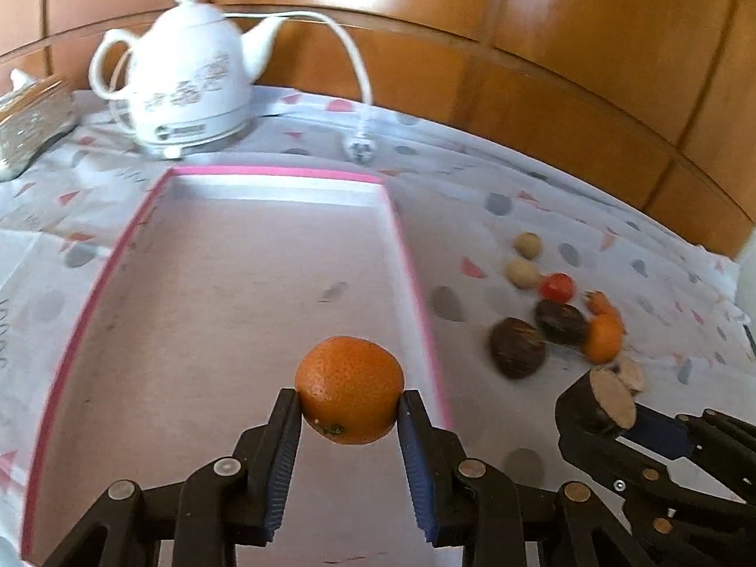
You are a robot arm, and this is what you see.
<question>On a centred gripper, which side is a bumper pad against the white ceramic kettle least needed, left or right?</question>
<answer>Right</answer>
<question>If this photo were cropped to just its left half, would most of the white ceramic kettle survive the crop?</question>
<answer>Yes</answer>
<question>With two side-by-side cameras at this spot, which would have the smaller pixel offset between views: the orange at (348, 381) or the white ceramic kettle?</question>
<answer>The white ceramic kettle</answer>
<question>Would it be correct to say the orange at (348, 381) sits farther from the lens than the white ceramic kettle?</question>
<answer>No</answer>
